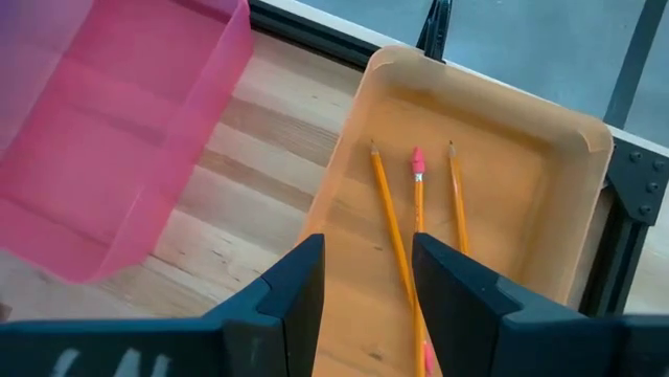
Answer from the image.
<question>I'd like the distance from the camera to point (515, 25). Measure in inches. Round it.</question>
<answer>The camera is 38in from point (515, 25).</answer>
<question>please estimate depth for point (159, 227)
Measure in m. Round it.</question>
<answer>It's about 0.29m away.</answer>
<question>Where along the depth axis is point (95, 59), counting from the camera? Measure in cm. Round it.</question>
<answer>That's 33cm.</answer>
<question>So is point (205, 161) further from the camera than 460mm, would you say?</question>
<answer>No</answer>
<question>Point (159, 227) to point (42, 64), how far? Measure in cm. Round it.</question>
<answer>Roughly 20cm in a straight line.</answer>
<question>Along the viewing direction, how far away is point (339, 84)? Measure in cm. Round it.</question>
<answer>It's about 32cm away.</answer>
